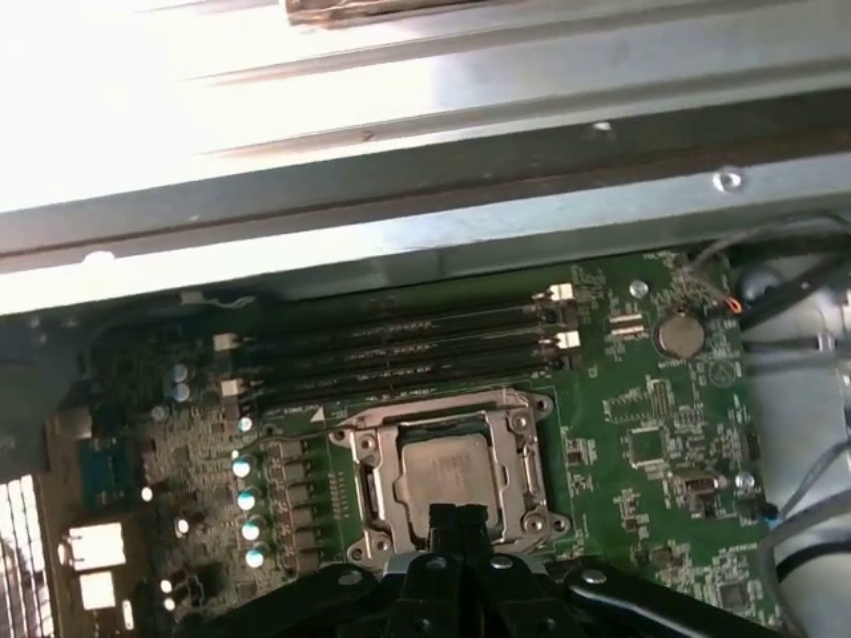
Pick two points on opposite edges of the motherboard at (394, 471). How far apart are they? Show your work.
Physical span ≈ 30.0 cm
Edges: (89, 505), (754, 433)
Span in pixels = √((754 - 89)² + (505 - 433)²) = 669 px
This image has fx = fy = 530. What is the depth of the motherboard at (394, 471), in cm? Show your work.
Distance = focal length × physical span / span in pixels = 530 × 30.0 / 669 = 23.8 cm
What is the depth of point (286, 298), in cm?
24.3
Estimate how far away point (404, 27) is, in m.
0.27
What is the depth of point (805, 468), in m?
0.25
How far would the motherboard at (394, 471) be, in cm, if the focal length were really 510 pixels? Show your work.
Distance = focal length × physical span / span in pixels = 510 × 30.0 / 669 = 22.9 cm
